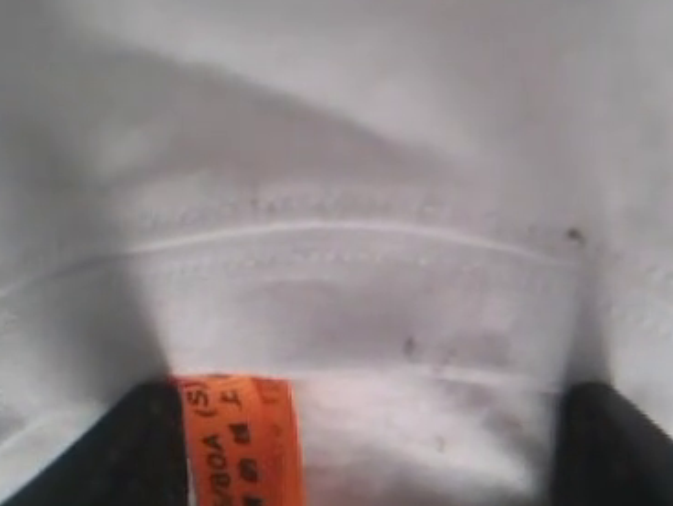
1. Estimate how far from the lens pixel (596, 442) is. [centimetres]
About 10.4 centimetres
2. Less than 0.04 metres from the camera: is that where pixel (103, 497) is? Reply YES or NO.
NO
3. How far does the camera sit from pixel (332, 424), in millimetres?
About 109 millimetres
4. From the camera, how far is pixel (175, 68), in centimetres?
About 9.9 centimetres
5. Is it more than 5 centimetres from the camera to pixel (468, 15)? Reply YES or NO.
YES
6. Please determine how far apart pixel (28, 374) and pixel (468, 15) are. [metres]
About 0.067 metres
